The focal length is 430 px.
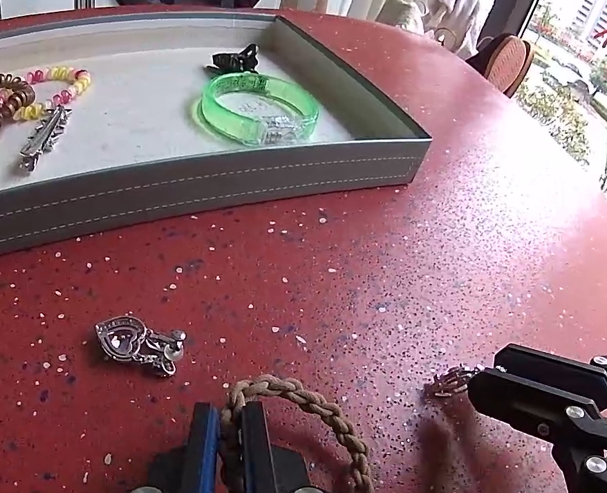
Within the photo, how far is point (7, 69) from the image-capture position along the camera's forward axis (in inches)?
10.00

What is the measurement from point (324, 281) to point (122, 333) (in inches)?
3.66

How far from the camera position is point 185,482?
74mm

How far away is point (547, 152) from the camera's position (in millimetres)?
430

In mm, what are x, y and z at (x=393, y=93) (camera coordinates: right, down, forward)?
(88, -145, 382)

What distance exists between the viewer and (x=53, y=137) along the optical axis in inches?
7.97

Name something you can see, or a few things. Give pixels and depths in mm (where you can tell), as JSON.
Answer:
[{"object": "grey tray", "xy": [157, 192], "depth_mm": 177}, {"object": "silver heart pendant", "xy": [136, 346], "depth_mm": 140}, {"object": "silver clip", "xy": [43, 144], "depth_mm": 193}, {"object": "red speckled table", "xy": [364, 282], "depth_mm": 201}, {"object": "green bangle", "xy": [257, 109]}, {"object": "braided tan bracelet", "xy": [337, 427]}]

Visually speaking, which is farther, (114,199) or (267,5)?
(267,5)

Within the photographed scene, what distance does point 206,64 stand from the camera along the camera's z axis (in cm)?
31.4

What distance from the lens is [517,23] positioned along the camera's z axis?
1.026m

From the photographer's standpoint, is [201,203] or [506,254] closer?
[201,203]

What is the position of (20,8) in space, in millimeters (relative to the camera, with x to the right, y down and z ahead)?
(-756, -728, 888)

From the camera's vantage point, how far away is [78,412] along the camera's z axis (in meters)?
0.122

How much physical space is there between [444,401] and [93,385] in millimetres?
143

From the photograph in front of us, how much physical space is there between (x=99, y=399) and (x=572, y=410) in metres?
0.162

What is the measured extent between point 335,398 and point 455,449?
0.058 metres

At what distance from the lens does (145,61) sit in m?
0.298

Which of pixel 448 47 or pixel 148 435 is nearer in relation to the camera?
pixel 148 435
